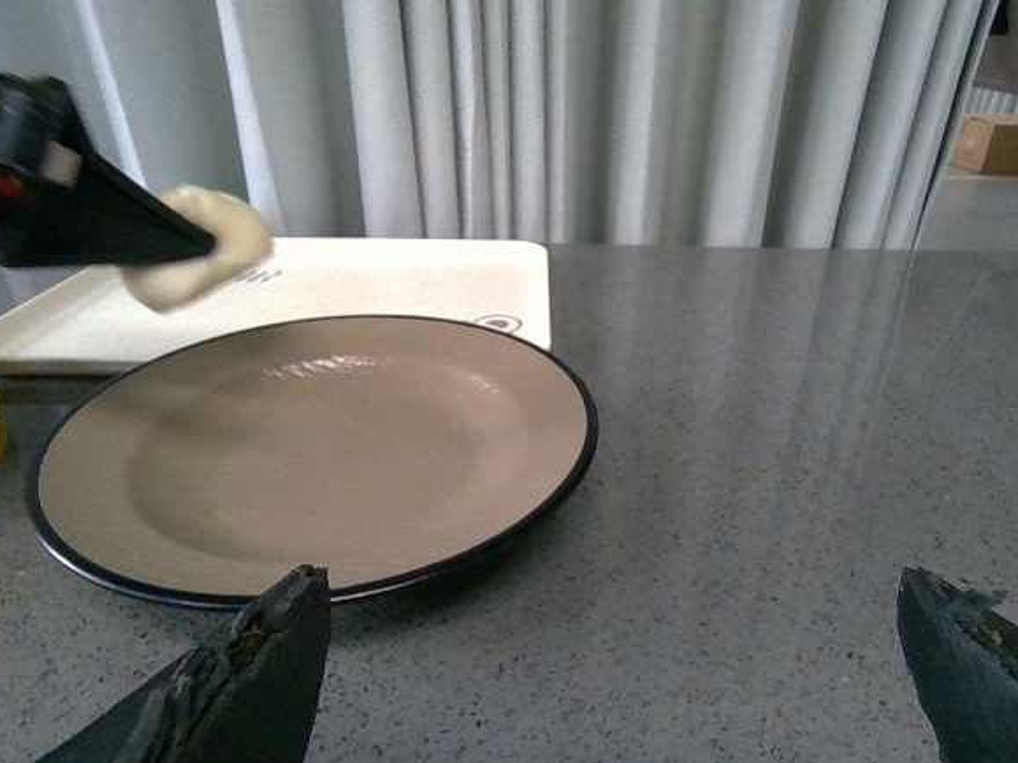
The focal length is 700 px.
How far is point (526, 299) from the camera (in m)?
0.558
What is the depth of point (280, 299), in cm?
55.8
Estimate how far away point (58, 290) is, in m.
0.534
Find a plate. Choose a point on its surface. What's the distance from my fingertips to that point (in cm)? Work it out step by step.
Where the fingertips would meet: at (597, 587), depth: about 10.0 cm
Plate: at (375, 449), depth: about 33.6 cm
Ahead = object depth - fingertip depth = 33.6 - 10.0 = 23.6 cm
Right of the fingertips: about -8.8 cm
Down from the fingertips: about -1.4 cm
Distance = sqrt(ahead^2 + right^2 + down^2) = sqrt(23.6^2 + (-8.8)^2 + (-1.4)^2) = 25.2 cm
